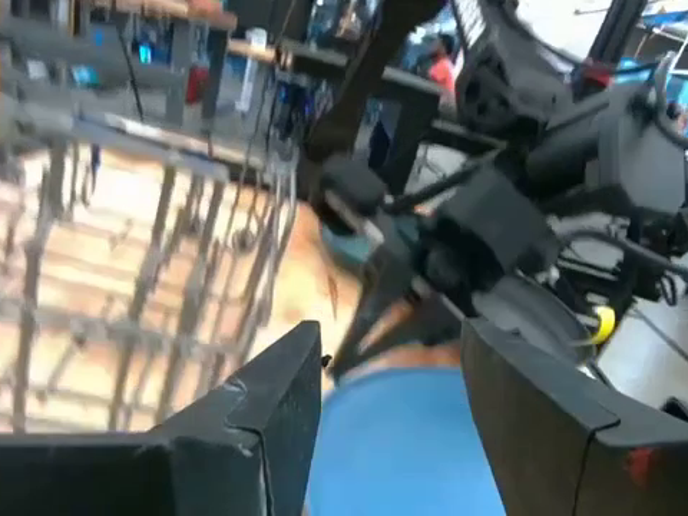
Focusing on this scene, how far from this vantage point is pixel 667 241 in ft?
2.419

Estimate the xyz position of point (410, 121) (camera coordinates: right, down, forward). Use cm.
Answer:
(17.6, -35.9, 122.2)

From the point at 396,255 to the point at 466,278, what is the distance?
44 millimetres

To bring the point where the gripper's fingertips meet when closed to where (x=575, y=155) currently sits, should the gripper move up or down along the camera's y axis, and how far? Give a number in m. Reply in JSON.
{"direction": "up", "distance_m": 0.077}

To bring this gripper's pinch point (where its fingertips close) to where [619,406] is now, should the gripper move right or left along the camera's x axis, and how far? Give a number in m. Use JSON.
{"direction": "right", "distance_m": 0.028}

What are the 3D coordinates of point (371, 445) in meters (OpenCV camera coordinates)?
(0.019, 0.124, 0.307)

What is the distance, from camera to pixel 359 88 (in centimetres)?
63.1

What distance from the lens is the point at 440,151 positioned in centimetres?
134.1

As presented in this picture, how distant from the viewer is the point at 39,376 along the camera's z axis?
0.291 meters

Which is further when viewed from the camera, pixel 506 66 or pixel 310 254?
pixel 310 254

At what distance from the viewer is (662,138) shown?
0.821 feet

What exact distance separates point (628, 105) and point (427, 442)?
24.4 centimetres

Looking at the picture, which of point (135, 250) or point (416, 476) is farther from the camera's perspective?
point (135, 250)

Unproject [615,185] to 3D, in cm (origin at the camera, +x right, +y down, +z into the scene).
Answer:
(13.9, -3.7, 23.5)

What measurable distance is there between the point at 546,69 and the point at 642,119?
4.75 inches

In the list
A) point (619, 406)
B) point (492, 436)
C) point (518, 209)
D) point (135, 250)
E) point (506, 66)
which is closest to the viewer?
point (619, 406)

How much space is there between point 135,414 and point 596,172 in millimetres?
301

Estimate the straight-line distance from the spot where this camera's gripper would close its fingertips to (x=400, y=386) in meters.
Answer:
0.261

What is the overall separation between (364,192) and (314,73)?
968 millimetres

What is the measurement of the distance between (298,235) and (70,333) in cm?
33.2

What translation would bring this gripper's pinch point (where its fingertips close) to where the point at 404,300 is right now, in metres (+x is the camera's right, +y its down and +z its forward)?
(0.026, 0.006, 0.173)

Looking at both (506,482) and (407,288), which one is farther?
(407,288)

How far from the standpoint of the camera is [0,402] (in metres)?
0.267

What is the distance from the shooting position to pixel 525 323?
551 millimetres

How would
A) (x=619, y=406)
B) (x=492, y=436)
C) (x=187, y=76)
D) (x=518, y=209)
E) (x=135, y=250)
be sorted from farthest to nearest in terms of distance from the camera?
(x=187, y=76)
(x=135, y=250)
(x=518, y=209)
(x=492, y=436)
(x=619, y=406)

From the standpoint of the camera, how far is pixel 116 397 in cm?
28.1

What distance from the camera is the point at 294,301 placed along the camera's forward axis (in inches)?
18.55
